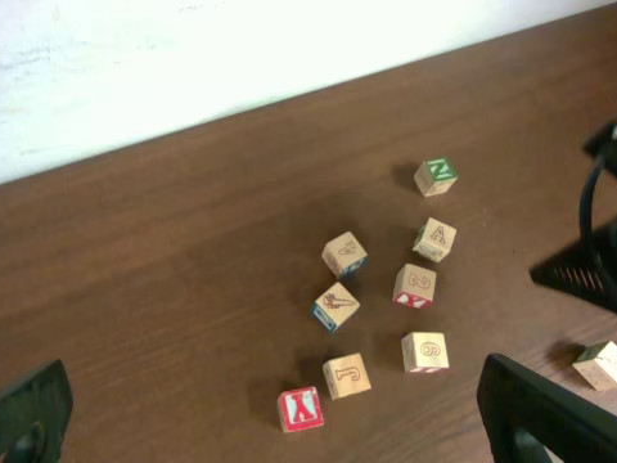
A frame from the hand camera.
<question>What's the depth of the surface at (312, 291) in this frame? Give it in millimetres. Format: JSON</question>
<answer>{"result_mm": 421}</answer>
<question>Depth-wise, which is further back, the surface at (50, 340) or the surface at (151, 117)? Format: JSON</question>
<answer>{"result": "surface at (151, 117)"}</answer>
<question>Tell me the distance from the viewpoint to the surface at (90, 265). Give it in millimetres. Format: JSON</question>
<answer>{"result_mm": 399}</answer>
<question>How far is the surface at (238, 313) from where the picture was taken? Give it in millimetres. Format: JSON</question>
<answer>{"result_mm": 399}</answer>
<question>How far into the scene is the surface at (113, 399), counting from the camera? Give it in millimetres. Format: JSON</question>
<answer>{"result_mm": 348}</answer>
